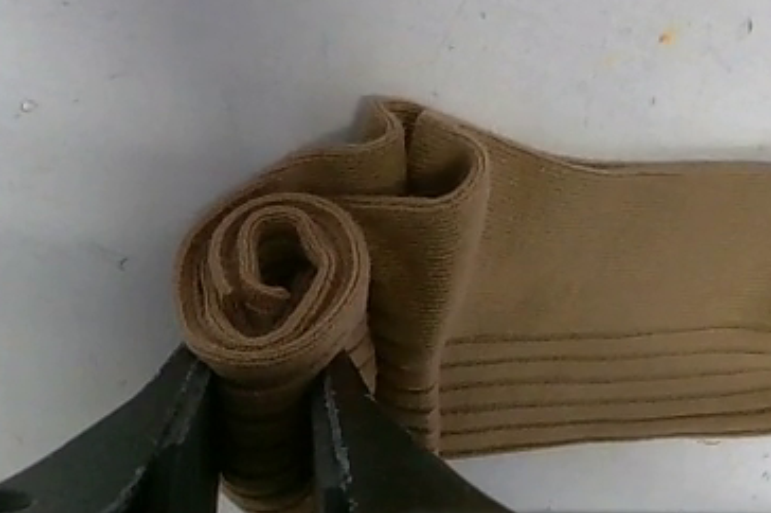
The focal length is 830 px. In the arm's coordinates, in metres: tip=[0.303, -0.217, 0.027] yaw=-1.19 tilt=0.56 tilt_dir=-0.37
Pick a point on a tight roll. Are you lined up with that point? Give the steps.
Tight roll: at (278, 270)
Where the gripper would land: (271, 352)
Error right in the picture ≈ 0.002 m
Error up in the picture ≈ 0.014 m
Picture right, in the arm's axes = (cos(yaw), sin(yaw)) = (cos(-1.19), sin(-1.19)) = (0.372, -0.928)
Picture up, in the arm's axes = (-sin(yaw), cos(yaw)) = (0.928, 0.372)
Move = error right × picture right + error up × picture up = 0.002 × (0.372, -0.928) + 0.014 × (0.928, 0.372) = (0.014, 0.003) m
Target = tip + move = (0.303, -0.217) + (0.014, 0.003) = (0.317, -0.214) m
Distance to move = √(0.014² + 0.003²) = 0.014 m
Lined up (within 0.02 m)? 0.014 < 0.02, so yes
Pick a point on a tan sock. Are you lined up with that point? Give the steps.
Tan sock: at (647, 302)
Where the gripper would land: (271, 352)
Error right in the picture ≈ 0.101 m
Error up in the picture ≈ -0.018 m, ignoring height (the point only appears above the landing spot because of the viewpoint)
Picture right, in the arm's axes = (cos(yaw), sin(yaw)) = (cos(-1.19), sin(-1.19)) = (0.372, -0.928)
Picture up, in the arm's axes = (-sin(yaw), cos(yaw)) = (0.928, 0.372)
Move = error right × picture right + error up × picture up = 0.101 × (0.372, -0.928) + (-0.018) × (0.928, 0.372) = (0.021, -0.100) m
Target = tip + move = (0.303, -0.217) + (0.021, -0.100) = (0.324, -0.317) m
Distance to move = √(0.021² + (-0.100)²) = 0.102 m
Lined up (within 0.02 m)? 0.102 ≥ 0.02, so no
